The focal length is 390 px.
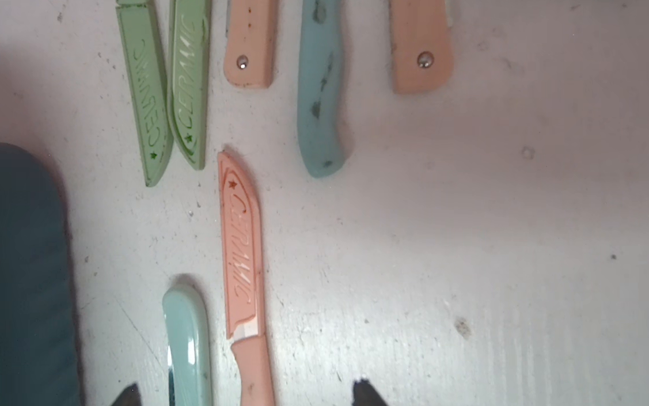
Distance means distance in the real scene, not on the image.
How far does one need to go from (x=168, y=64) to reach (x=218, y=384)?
0.158 metres

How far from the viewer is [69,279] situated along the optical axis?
210 mm

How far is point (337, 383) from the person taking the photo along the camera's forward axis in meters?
0.194

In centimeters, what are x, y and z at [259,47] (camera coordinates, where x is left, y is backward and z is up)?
(3.0, -16.9, 6.5)

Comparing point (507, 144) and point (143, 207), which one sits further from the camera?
point (143, 207)

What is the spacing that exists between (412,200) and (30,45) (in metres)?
0.225

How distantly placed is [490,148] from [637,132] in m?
0.047

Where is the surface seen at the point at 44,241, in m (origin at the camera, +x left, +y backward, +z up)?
(0.151, -0.187, -0.020)

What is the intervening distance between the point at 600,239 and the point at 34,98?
28.4 centimetres

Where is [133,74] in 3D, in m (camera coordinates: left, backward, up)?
(0.098, -0.183, 0.062)

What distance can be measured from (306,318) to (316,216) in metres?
0.047

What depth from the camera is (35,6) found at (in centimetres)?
19.4

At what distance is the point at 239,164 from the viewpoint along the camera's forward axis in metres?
0.187

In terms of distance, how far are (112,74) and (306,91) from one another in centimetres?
11.0

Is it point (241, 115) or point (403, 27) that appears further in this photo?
point (241, 115)

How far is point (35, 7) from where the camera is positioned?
0.194m

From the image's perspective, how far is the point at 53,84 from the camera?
0.197 m

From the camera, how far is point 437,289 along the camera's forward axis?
0.595ft

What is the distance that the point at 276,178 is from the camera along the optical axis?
0.609 feet

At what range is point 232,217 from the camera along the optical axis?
0.187 meters

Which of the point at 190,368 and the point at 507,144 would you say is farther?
the point at 190,368
